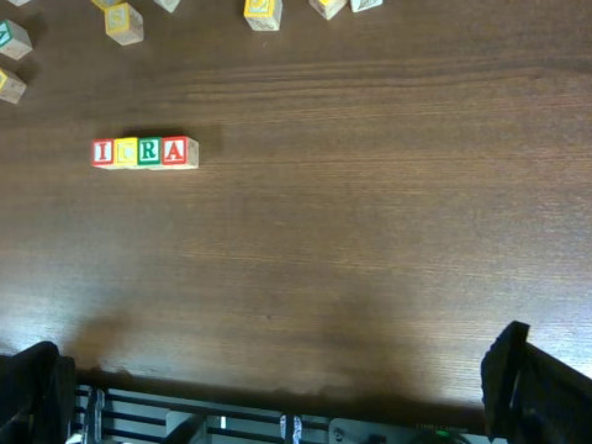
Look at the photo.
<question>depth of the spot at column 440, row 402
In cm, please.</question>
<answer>39.2 cm.</answer>
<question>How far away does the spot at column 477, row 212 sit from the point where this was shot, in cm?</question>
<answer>39.0 cm.</answer>
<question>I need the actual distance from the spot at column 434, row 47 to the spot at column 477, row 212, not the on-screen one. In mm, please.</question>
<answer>165 mm.</answer>
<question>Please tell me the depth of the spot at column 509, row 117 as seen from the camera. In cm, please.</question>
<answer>38.7 cm.</answer>
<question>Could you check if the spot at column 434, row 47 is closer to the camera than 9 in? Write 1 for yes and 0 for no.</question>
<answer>0</answer>
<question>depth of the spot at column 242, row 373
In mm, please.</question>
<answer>428 mm.</answer>
